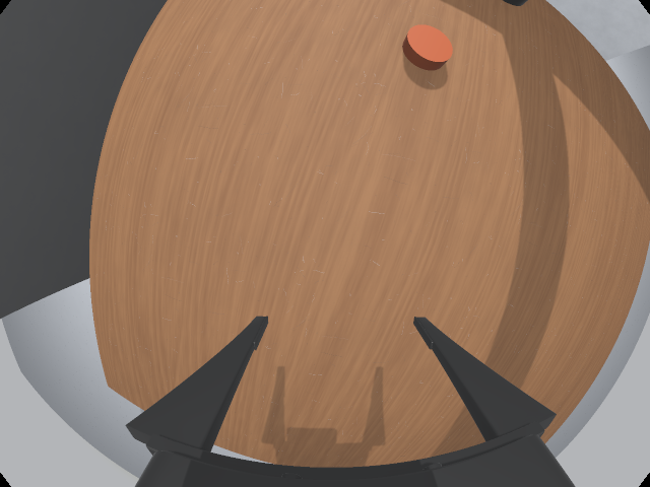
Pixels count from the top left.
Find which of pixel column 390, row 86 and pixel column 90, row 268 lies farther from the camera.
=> Pixel column 90, row 268.
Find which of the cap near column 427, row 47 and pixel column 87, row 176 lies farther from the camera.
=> Pixel column 87, row 176.
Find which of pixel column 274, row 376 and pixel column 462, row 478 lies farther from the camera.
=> Pixel column 274, row 376.
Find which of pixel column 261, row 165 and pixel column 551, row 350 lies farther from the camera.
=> Pixel column 551, row 350.
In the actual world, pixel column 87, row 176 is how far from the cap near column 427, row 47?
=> 73.6 centimetres.
